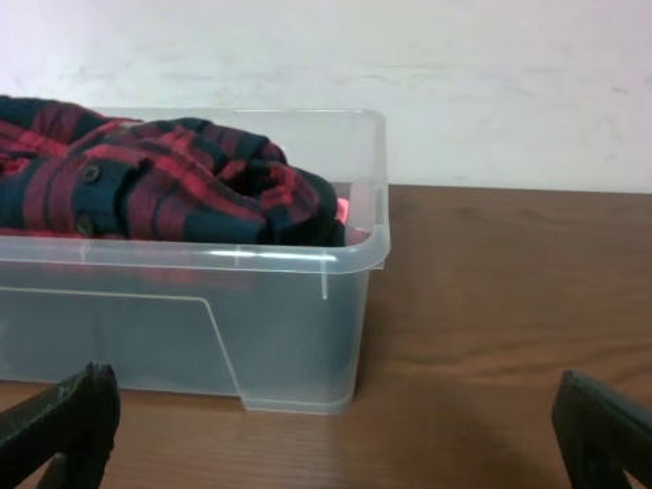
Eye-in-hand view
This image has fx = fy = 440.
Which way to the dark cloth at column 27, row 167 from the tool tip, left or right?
Left.
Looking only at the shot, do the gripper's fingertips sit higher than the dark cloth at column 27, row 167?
No.
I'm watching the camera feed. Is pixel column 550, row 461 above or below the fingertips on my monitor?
Below.
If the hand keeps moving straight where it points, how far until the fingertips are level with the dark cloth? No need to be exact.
About 15 centimetres.
